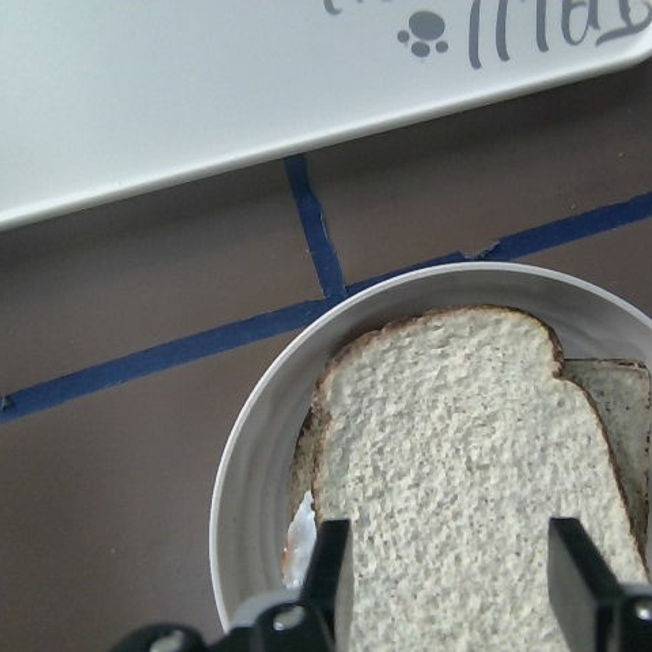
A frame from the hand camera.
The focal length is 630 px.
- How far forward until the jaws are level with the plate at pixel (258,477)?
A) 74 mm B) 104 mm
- A)
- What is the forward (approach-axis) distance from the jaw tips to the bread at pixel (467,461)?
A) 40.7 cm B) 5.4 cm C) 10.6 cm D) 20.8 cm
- B)
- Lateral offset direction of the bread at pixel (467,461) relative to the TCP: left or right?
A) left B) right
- B)
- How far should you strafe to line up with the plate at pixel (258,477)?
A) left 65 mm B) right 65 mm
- A)
